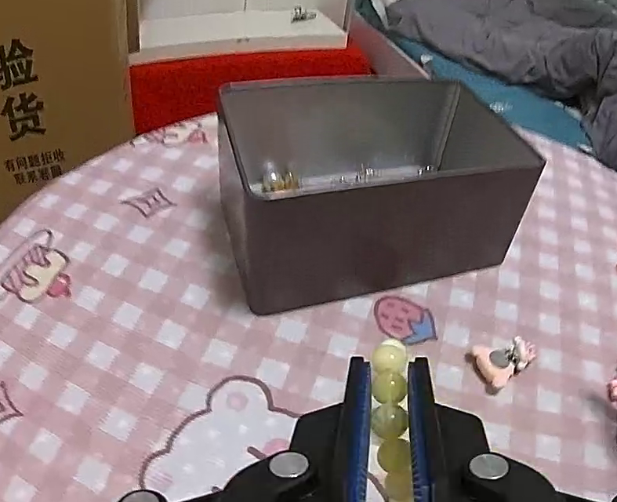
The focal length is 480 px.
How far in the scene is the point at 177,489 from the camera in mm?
158

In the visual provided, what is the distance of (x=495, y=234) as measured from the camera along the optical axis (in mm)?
232

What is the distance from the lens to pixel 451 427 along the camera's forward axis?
0.084 metres

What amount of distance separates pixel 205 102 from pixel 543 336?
130.6 cm

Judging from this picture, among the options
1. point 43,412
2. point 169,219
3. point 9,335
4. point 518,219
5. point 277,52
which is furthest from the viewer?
point 277,52

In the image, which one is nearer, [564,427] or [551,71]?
[564,427]

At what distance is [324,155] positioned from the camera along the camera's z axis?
0.929 ft

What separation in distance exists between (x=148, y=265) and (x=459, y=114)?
19.6 centimetres

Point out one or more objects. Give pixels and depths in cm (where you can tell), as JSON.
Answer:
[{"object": "round table", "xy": [73, 365], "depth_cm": 19.1}, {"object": "open grey box", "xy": [371, 185], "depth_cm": 18.4}, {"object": "small pink charm", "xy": [500, 361], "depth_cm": 20.3}, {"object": "red stool", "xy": [249, 70]}, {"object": "pale yellow-green bead bracelet", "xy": [392, 436]}, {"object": "cardboard box", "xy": [22, 60], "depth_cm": 78.8}]

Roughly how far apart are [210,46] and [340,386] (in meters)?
1.320

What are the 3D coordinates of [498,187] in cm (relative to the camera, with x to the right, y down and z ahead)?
(8.5, -2.9, 20.6)

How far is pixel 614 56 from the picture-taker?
0.929 metres

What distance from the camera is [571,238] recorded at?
27.3 cm

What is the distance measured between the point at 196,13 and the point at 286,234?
5.169 feet

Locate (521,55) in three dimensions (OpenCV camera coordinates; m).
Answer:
(0.548, -0.526, 1.121)

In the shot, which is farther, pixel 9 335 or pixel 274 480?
pixel 9 335

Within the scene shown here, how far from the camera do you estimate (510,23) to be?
1266 mm

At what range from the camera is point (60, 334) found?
202mm
